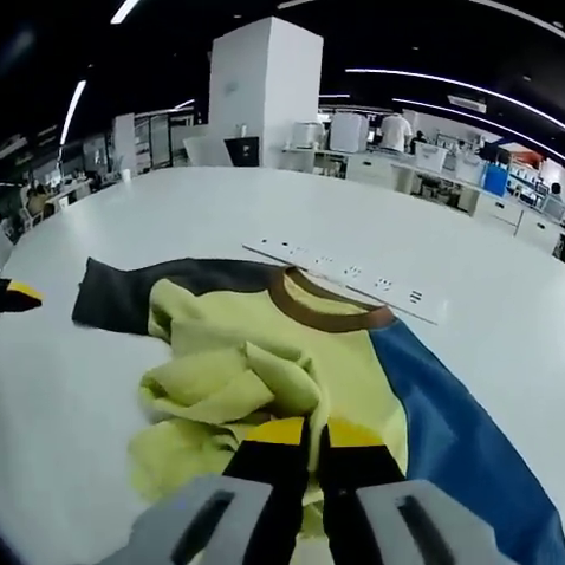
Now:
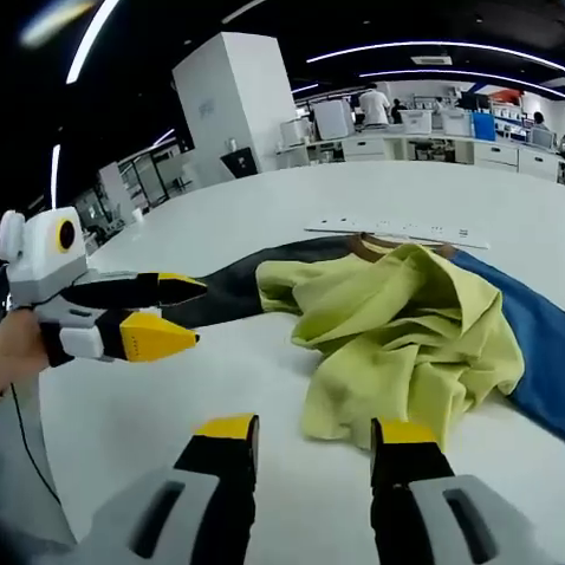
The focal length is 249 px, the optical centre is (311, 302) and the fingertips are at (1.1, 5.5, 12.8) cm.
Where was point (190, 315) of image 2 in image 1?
[96, 311]
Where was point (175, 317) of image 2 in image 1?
[83, 308]
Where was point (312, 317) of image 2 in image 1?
[159, 377]
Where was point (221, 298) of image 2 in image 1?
[124, 302]
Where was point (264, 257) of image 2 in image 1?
[178, 268]
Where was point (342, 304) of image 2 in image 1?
[188, 381]
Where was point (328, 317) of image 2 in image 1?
[170, 387]
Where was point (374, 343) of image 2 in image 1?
[205, 431]
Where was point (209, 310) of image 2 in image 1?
[110, 312]
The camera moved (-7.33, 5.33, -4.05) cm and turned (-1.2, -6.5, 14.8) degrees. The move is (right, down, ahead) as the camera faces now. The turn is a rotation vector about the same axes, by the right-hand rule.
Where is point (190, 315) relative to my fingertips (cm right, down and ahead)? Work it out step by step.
In image 1: (96, 311)
Lens distortion: too large to triangulate
Depth by eye ≈ 28.6 cm
Right of the camera ≈ -15.1 cm
Down from the camera ≈ 1.6 cm
From the fingertips = (right, down, depth) − fingertips = (-15.1, 1.6, 28.6) − (1.1, 5.5, 12.8) = (-16.2, -3.9, 15.8) cm
Would the fingertips close on that exact spot? no
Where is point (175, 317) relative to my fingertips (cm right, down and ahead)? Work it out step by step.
In image 1: (83, 308)
Lens distortion: too large to triangulate
Depth by eye ≈ 28.9 cm
Right of the camera ≈ -17.6 cm
Down from the camera ≈ 1.9 cm
From the fingertips = (right, down, depth) − fingertips = (-17.6, 1.9, 28.9) − (1.1, 5.5, 12.8) = (-18.7, -3.6, 16.1) cm
Would the fingertips close on that exact spot? no
